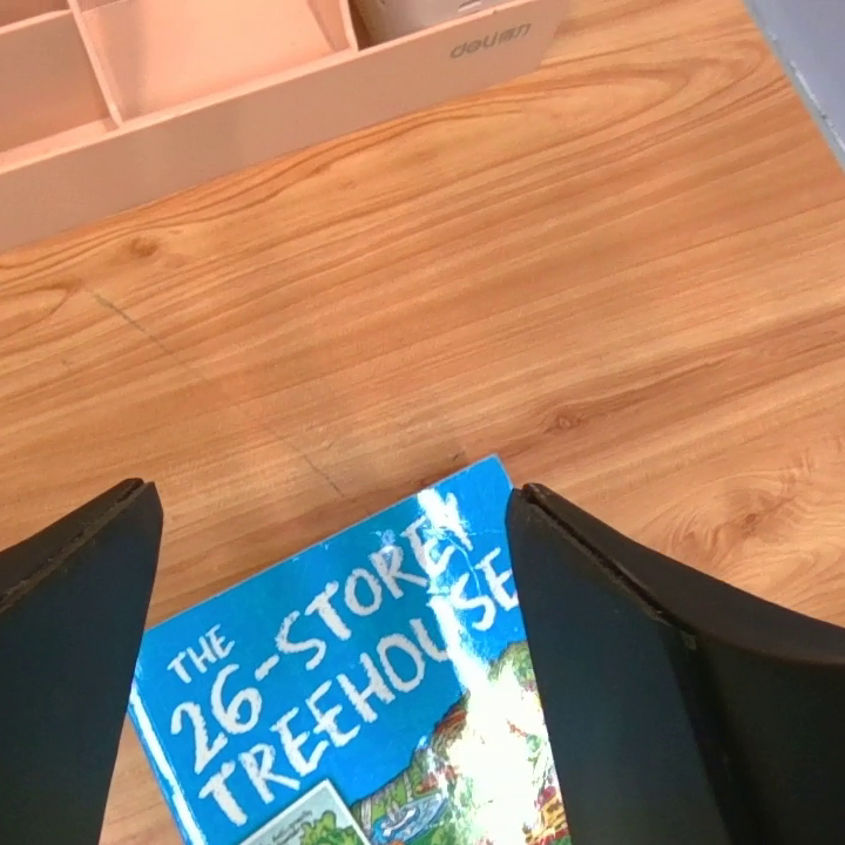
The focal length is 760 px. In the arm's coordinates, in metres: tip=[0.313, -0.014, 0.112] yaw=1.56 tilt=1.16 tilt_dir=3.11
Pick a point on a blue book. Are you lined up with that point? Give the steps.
Blue book: pixel (383, 688)
Going straight down, the gripper lands at: (318, 547)
Gap right in the image ≈ 0.018 m
Gap up in the image ≈ -0.040 m
Image right, in the arm's axes = (cos(yaw), sin(yaw)) = (cos(1.56), sin(1.56)) = (0.011, 1.000)
Image up, in the arm's axes = (-sin(yaw), cos(yaw)) = (-1.000, 0.011)
Move = gap right · image right + gap up · image up = 0.018 · (0.011, 1.000) + (-0.040) · (-1.000, 0.011) = (0.040, 0.018) m
New position = tip + move = (0.313, -0.014) + (0.040, 0.018) = (0.353, 0.004) m
Length of the move = √(0.040² + 0.018²) = 0.044 m
Lined up (within 0.02 m)? 0.044 ≥ 0.02, so no
